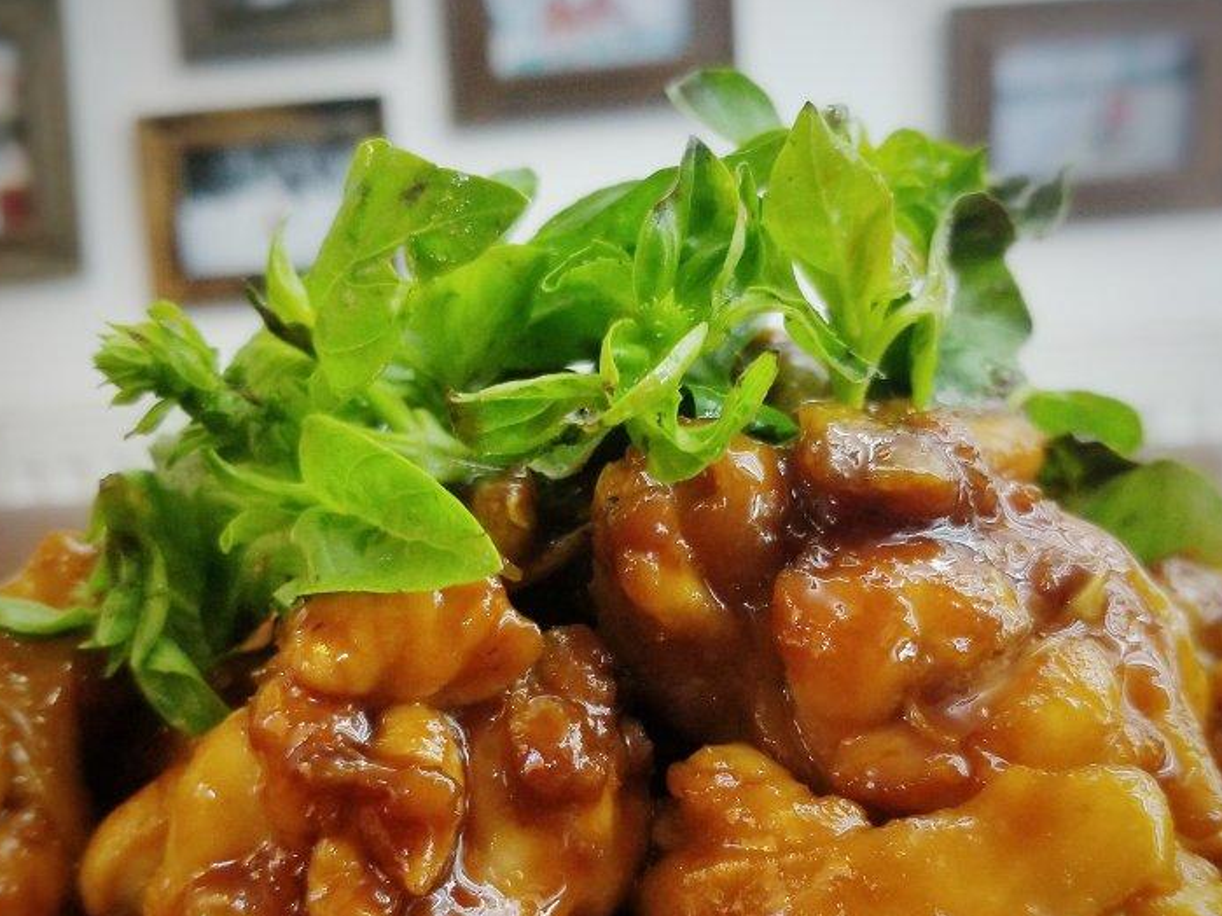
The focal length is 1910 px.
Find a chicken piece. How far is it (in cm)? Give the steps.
Location: (899, 623)
Edges: (593, 523), (1201, 719)
Span in pixels = sqrt((1201 - 593)^2 + (719 - 523)^2) = 639 px
Physical span ≈ 6.0 cm
Depth = focal length * physical span / span in pixels = 1910 * 6.0 / 639 = 17.9 cm
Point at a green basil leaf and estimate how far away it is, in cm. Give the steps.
Location: (374, 245)
Edges: (319, 394), (448, 168)
Span in pixels = sqrt((448 - 319)^2 + (394 - 168)^2) = 260 px
Physical span ≈ 2.5 cm
Depth = focal length * physical span / span in pixels = 1910 * 2.5 / 260 = 18.4 cm
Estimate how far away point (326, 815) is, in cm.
17.4
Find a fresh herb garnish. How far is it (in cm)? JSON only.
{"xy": [551, 369], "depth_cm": 20.1}
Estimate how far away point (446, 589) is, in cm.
17.4
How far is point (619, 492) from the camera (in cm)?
18.4
